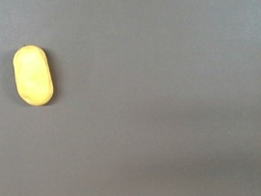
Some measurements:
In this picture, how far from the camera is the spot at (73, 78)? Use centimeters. Maybe 61.1 centimeters.
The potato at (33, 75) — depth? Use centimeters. That's 53.2 centimeters.
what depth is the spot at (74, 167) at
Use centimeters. Looks like 62.0 centimeters.
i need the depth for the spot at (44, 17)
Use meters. 0.601 meters, roughly.
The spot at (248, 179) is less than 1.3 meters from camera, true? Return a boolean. true
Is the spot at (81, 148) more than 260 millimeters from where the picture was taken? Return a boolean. true
